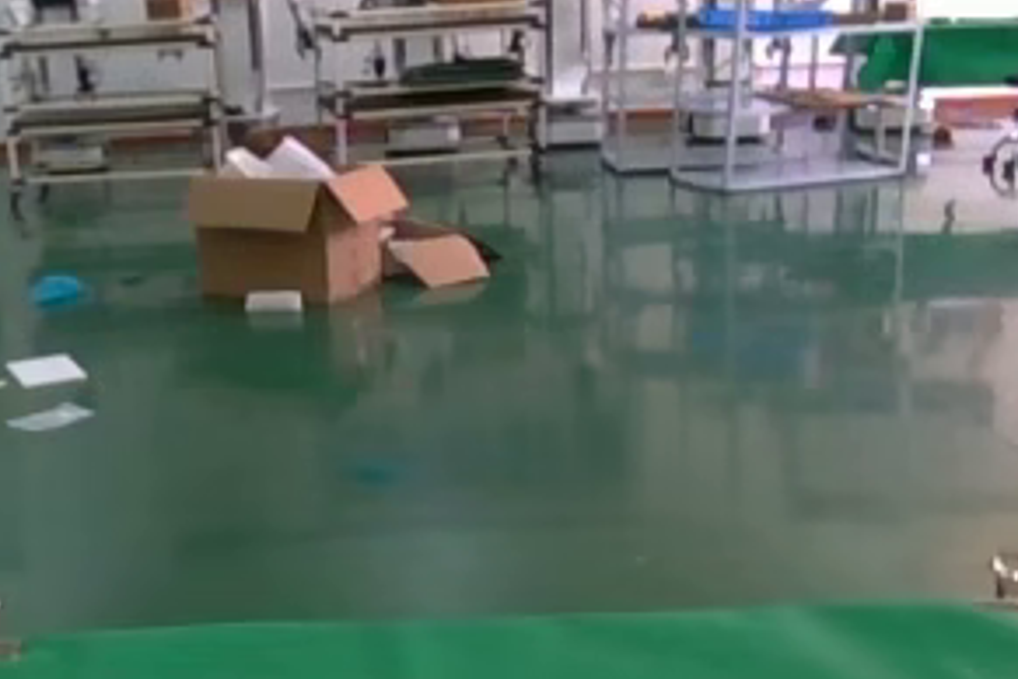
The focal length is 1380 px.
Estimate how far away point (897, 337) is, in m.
4.19
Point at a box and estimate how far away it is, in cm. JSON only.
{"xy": [274, 232], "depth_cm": 423.5}
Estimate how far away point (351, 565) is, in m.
2.73
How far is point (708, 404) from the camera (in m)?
3.63
